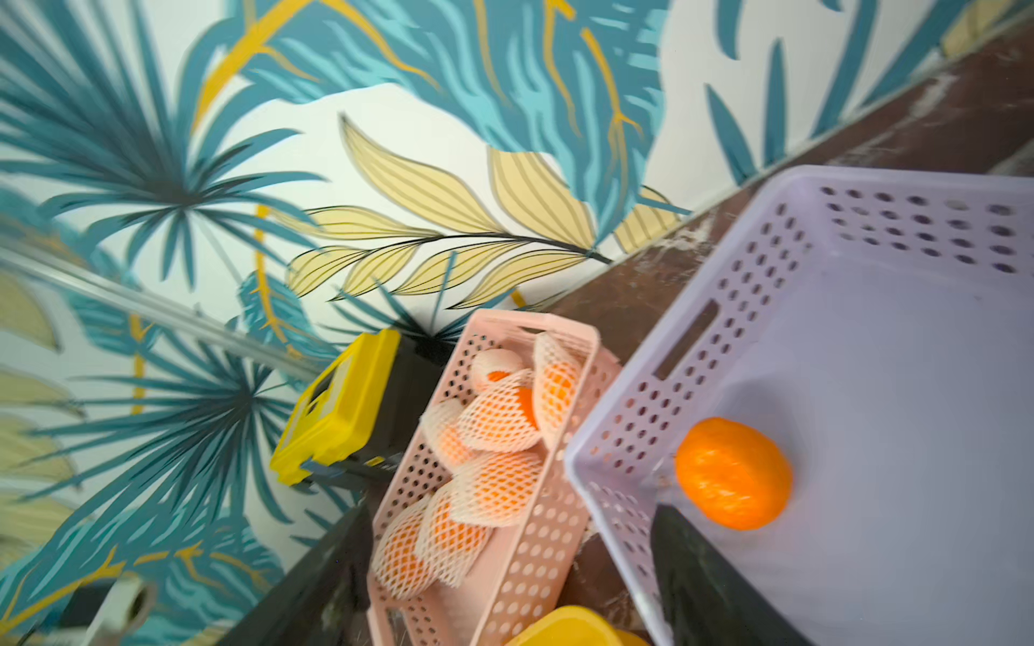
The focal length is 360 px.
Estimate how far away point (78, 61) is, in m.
0.392
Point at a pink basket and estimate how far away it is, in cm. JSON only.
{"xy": [511, 586], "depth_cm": 29.0}
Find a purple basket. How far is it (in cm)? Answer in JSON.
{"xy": [859, 299], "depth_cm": 25.2}
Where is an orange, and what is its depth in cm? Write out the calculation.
Pixel: (734, 474)
Edges: (705, 515), (761, 434)
Size in the image = √((761 - 705)² + (515 - 434)²) = 98 px
Real size ≈ 5.9 cm
Distance = focal length · real size / size in the image = 360 · 5.9 / 98 = 21.7 cm
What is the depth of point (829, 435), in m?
0.232
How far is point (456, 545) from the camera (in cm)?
38.9
